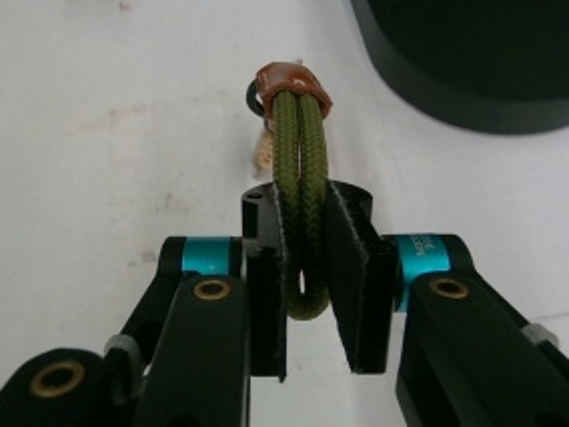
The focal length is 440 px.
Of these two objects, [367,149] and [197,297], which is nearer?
[197,297]

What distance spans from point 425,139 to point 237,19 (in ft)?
0.478

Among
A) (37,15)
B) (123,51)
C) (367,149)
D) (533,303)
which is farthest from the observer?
(37,15)

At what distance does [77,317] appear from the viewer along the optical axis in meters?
0.212

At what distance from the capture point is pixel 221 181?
23.6 cm

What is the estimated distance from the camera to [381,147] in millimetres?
237

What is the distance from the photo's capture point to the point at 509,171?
227mm

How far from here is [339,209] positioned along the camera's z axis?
0.097 meters

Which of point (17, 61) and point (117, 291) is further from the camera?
point (17, 61)

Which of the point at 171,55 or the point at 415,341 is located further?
the point at 171,55

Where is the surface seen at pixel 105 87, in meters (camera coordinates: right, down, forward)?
(-0.115, -0.081, 0.269)

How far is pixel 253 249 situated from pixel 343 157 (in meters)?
0.162

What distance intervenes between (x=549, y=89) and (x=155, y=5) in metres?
0.251

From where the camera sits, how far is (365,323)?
3.26 inches

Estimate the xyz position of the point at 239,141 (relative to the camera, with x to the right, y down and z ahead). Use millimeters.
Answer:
(-26, -41, 245)

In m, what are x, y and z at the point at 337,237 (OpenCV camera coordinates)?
(0.011, 0.005, 0.096)

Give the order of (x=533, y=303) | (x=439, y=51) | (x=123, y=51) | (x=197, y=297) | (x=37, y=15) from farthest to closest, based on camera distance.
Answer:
(x=37, y=15) > (x=123, y=51) > (x=439, y=51) > (x=533, y=303) > (x=197, y=297)

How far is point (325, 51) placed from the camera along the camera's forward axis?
26.6 cm

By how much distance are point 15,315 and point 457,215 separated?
0.753ft

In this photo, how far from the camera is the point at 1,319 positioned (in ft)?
0.703

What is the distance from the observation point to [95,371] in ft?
0.182

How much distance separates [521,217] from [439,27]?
0.126 meters

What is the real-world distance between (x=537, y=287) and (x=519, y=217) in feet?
0.113
